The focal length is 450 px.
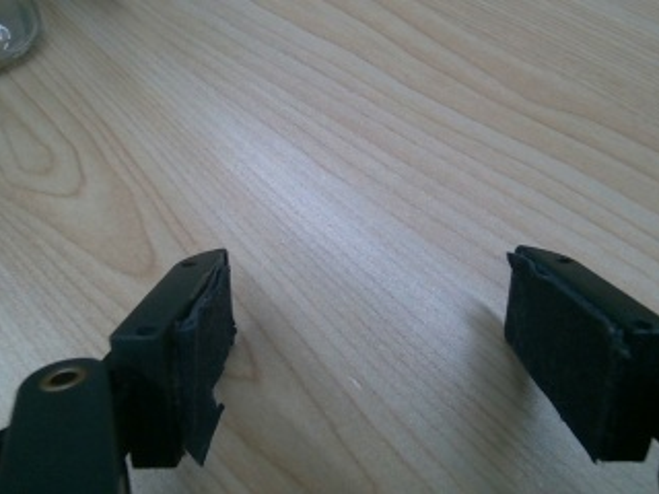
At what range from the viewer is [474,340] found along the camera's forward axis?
0.11m

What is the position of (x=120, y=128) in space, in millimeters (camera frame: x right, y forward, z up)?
(-68, 145, 38)

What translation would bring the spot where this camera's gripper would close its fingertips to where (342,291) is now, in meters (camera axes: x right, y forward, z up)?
(-0.006, 0.003, -0.005)

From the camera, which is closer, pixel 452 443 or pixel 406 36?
pixel 452 443

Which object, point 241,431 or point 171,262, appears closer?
point 241,431

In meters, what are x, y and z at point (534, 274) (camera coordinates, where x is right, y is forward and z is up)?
(0.037, 0.081, -0.005)

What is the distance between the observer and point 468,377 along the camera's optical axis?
0.10 m

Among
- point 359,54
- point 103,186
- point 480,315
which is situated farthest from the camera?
point 359,54

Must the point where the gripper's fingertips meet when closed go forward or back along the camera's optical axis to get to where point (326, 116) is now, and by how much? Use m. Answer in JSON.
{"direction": "forward", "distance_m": 0.035}

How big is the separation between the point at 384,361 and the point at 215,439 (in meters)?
0.04

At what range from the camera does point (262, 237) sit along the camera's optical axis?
12.4cm

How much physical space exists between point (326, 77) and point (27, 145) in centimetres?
9.9

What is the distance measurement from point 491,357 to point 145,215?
10.0cm

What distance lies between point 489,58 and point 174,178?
0.12m

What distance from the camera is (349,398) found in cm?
10.2

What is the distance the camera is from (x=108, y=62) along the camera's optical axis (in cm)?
16.1

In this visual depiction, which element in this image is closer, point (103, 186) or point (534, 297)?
point (534, 297)

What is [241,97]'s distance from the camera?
0.15 m

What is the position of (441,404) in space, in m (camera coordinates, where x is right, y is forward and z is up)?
(0.025, 0.101, -0.036)

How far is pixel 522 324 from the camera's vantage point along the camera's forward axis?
3.35 inches

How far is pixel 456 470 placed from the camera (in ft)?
0.31

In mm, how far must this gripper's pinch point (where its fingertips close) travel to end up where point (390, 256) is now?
11

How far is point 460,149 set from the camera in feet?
0.46

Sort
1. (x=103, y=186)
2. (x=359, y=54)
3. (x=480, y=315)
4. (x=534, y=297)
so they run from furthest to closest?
(x=359, y=54), (x=103, y=186), (x=480, y=315), (x=534, y=297)

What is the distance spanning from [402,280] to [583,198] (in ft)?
0.20

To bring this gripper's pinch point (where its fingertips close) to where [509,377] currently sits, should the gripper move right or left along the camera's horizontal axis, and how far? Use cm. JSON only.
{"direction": "right", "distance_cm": 3.2}
